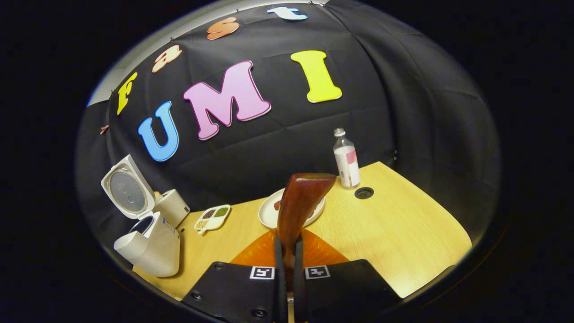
Input: What's the distance from my viewpoint to the bottle @ (x=346, y=159) (millimetres)?
Output: 355 mm
Input: Tell me the distance from the camera to point (x=388, y=213). In millimetres, please.
Output: 249 mm
Input: the depth at point (x=315, y=123) (millimetres)?
Output: 570 mm
Input: Of point (x=295, y=226) and point (x=171, y=137), which is a longer way from the camera?
Output: point (x=171, y=137)
Input: Say which is more distant from the camera: point (x=359, y=151) or point (x=266, y=109).
Output: point (x=359, y=151)
